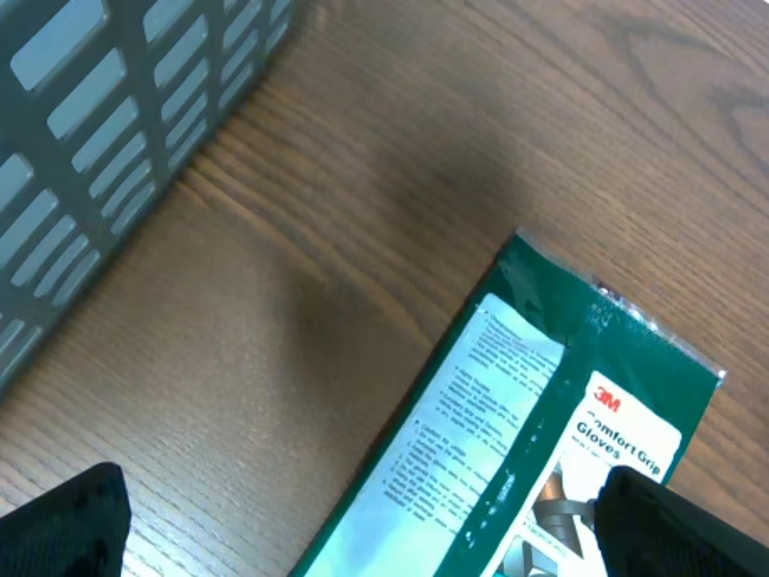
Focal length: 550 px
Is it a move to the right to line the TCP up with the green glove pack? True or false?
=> True
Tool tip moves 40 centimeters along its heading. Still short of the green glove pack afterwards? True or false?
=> False
